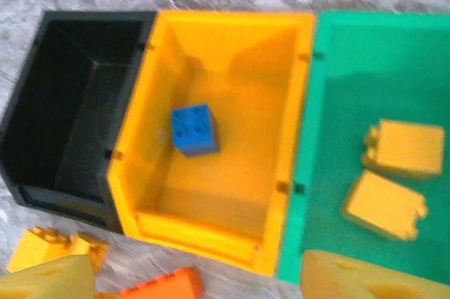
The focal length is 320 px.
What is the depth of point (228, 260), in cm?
22.6
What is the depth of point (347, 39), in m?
0.22
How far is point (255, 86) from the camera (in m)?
0.29
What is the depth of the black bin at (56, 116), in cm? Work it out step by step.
Real size: about 18.2 cm
Edges: (52, 212), (84, 11)
Size in the image = sqrt((84 - 52)^2 + (212 - 11)^2) = 204 px
Depth = focal length * real size / size in the image = 320 * 18.2 / 204 = 28.5 cm
